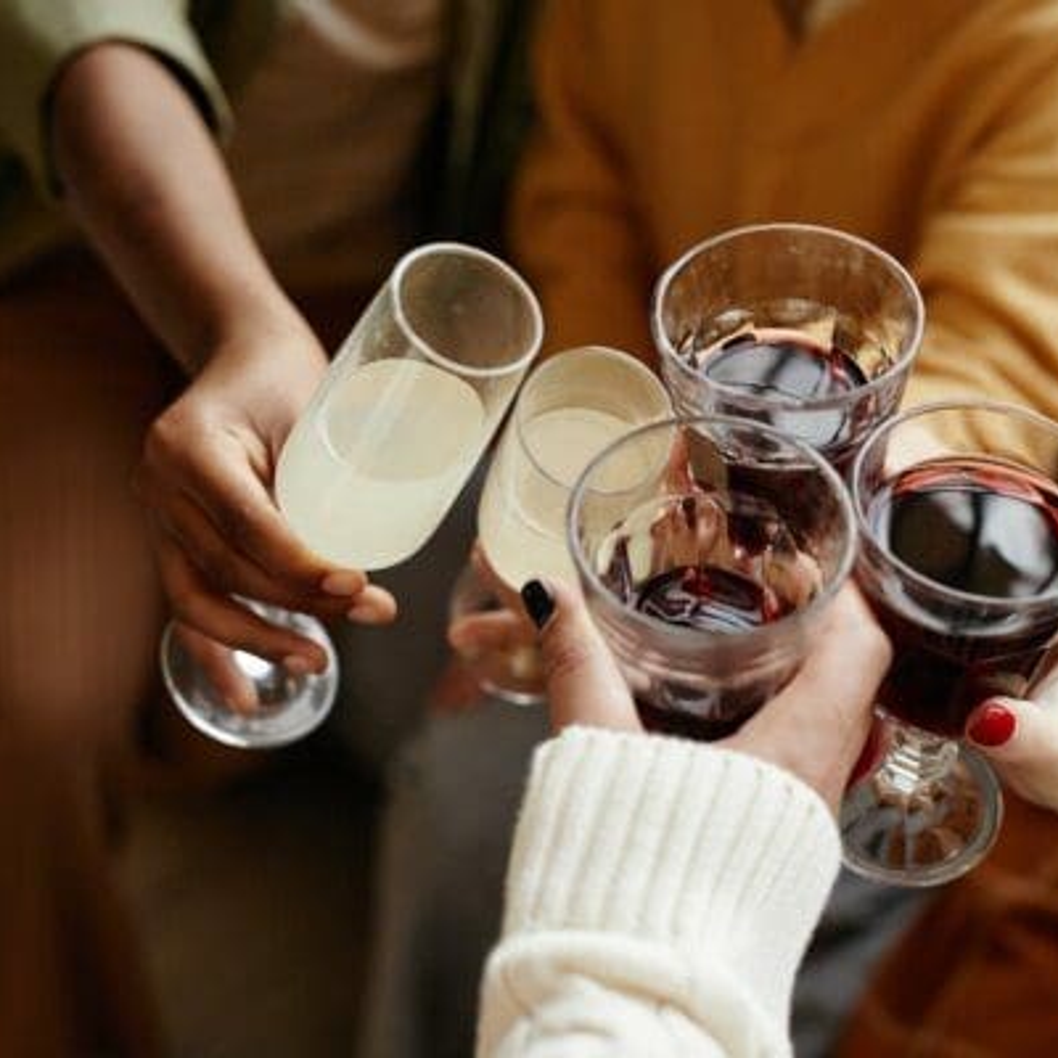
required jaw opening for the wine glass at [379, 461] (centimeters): 5.4
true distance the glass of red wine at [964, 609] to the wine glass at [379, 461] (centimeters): 19.3
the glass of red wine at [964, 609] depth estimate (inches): 32.0
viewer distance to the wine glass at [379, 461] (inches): 35.1
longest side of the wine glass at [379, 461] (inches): 6.8
